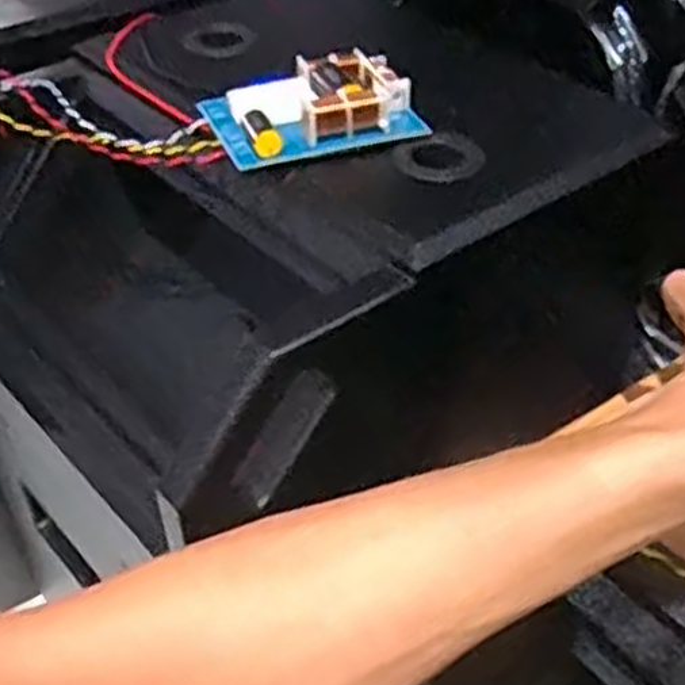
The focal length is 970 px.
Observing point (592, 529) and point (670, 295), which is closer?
point (592, 529)

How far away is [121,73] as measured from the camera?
0.855 m

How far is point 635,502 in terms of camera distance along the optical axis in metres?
0.299

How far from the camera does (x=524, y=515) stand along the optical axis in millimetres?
300

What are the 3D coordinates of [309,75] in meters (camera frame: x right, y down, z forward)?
(-0.026, -0.210, 0.781)

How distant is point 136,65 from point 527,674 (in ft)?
2.021

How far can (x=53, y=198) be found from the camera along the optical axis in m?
0.906

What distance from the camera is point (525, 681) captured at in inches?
19.05

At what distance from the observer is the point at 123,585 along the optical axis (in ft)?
0.962

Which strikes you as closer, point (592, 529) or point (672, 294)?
point (592, 529)

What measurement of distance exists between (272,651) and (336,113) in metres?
0.506

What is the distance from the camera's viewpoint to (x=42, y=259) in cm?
93.0

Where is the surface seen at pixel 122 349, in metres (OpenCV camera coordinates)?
(-0.217, 0.009, 0.969)

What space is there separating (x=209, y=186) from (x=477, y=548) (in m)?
0.490

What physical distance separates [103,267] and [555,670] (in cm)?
62.1

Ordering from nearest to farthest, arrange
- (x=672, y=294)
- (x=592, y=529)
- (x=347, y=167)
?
1. (x=592, y=529)
2. (x=672, y=294)
3. (x=347, y=167)

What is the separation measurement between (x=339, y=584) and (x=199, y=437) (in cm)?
30.6

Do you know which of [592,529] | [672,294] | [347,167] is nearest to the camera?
[592,529]

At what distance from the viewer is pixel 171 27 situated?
900 millimetres

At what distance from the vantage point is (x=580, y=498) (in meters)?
0.299

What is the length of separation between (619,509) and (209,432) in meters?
0.335

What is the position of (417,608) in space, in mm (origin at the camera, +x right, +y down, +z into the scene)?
(23, 82, 292)
